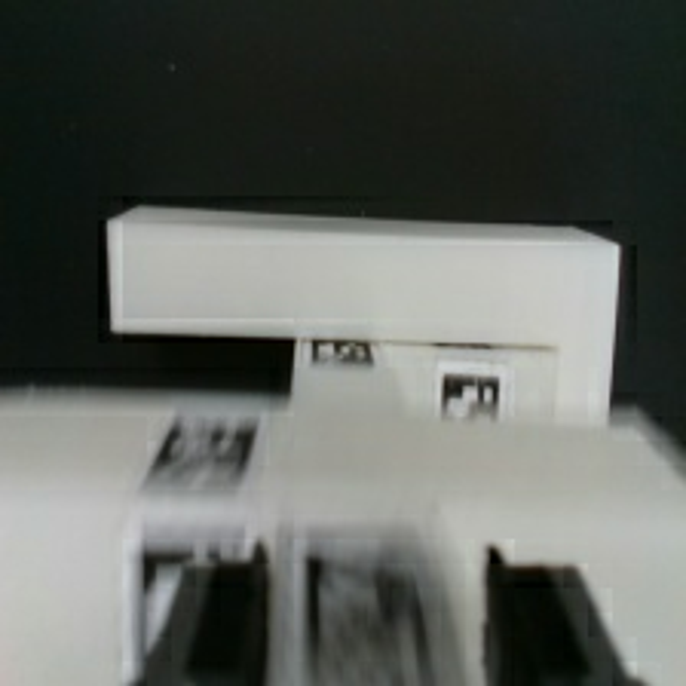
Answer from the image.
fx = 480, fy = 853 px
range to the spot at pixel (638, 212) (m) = 0.19
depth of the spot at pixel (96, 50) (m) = 0.17
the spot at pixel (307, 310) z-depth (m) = 0.16
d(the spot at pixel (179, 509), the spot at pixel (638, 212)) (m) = 0.18
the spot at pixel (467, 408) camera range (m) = 0.17
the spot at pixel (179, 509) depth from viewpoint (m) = 0.10
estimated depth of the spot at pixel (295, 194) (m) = 0.18
